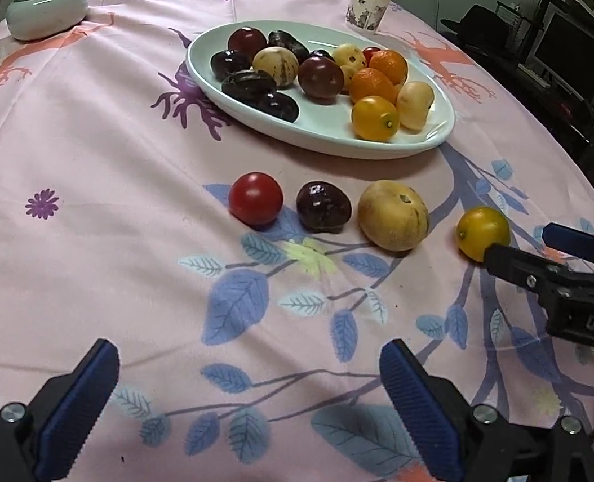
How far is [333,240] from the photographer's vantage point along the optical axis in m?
0.209

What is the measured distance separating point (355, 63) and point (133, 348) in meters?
0.318

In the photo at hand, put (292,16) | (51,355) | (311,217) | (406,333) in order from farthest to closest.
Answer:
(292,16) > (311,217) > (406,333) > (51,355)

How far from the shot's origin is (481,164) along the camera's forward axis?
304 millimetres

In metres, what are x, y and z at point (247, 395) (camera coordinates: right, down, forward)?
(-0.021, 0.069, 0.142)

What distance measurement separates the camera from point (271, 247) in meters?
0.193

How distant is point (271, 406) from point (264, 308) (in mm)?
49

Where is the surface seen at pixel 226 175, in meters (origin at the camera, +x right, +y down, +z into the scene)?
(-0.046, -0.044, 0.222)

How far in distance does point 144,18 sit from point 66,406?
1.696 ft

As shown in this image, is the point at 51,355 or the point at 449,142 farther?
the point at 449,142

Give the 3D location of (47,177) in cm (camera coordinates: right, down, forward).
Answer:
(-17.1, -4.5, 19.1)

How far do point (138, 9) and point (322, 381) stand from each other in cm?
56.7

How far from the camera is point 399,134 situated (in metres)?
0.291

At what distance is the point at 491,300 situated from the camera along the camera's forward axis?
206mm

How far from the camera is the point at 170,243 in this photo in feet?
0.597

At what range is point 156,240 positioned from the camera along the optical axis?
181 millimetres

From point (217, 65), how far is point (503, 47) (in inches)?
51.66

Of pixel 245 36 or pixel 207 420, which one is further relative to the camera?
pixel 245 36

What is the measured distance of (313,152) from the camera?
0.827ft

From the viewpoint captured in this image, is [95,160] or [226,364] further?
[95,160]

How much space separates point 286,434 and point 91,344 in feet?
0.328

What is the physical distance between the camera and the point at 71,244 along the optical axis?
0.167m

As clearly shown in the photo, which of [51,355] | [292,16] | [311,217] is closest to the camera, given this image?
[51,355]
